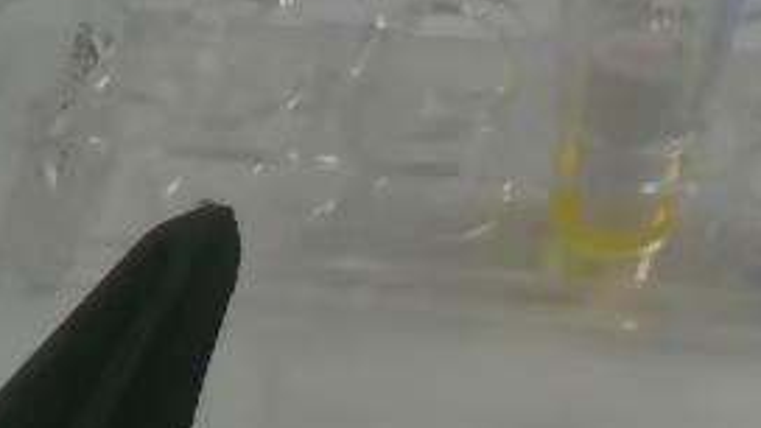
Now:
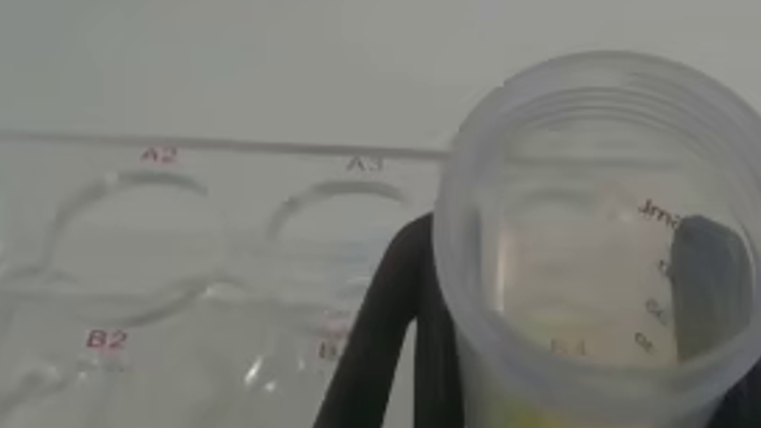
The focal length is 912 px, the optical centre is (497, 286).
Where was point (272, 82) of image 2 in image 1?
out of view
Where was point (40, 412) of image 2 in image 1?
[197, 39]
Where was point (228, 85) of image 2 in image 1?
out of view
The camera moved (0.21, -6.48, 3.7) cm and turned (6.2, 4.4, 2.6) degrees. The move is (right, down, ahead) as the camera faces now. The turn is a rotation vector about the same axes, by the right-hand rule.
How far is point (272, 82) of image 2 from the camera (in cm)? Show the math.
In image 1: out of view, so can't triangulate
Depth by eye ≈ 26.1 cm
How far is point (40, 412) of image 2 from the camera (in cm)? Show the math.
In image 1: (197, 39)
Lens distortion: small
Without the rotation = (197, 39) rotated by (-6.2, -4.4, -2.6) degrees = (116, 152)
Disparity in y = 152 - 412 = -260 px
Pixels from centre = 152 - 286 = -134 px
Depth = (focal length × move down - pixels from centre × move ahead) / disparity = (912 × (-6.48) - (-134) × 3.7) / (-260) = (-5909.76 - (-495.8)) / (-260) = -5413.96 / (-260) = 20.8 cm
